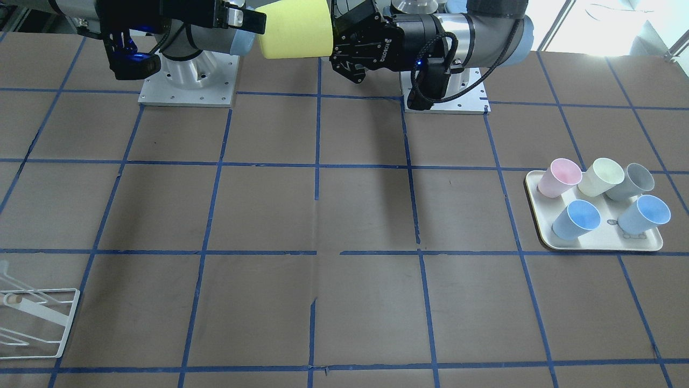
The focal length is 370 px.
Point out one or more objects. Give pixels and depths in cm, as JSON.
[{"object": "white wire rack", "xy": [35, 323], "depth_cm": 74.3}]
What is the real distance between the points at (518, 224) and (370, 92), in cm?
54.2
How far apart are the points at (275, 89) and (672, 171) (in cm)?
111.3
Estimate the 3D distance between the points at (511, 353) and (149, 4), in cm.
84.0
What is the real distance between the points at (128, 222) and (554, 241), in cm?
100.2
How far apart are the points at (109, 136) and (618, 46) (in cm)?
332.9
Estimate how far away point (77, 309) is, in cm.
76.8
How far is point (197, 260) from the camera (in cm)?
83.0
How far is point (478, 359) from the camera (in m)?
0.754
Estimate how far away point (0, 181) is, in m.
0.901
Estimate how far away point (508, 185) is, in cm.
96.4
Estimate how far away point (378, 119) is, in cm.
105.3
